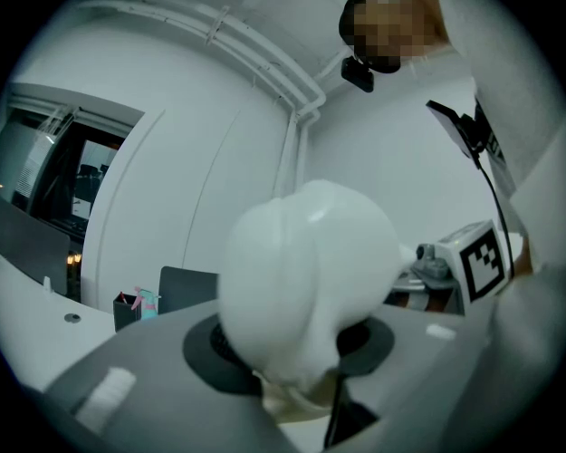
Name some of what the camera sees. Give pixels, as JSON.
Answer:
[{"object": "figurine", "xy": [303, 281]}]

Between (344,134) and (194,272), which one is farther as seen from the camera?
(344,134)

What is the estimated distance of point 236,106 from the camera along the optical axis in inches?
34.20

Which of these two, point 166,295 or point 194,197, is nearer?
point 166,295

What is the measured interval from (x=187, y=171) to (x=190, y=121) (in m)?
0.363

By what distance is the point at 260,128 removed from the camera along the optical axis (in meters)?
1.014

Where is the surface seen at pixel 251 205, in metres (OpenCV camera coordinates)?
(-0.223, -0.150, 0.941)

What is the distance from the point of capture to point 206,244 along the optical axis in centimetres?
73.3

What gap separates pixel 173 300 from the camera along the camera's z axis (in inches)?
15.83

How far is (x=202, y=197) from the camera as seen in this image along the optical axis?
0.729m

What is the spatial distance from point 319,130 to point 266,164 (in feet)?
3.217

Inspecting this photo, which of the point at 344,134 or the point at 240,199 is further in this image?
the point at 344,134

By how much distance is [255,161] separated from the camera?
3.213 ft

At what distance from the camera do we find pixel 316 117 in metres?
1.259

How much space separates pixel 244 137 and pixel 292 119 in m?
0.639

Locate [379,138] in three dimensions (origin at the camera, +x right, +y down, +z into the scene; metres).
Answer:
(0.827, -0.755, 0.897)

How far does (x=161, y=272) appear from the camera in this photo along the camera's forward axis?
0.391m

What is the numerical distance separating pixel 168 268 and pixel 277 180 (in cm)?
91.9
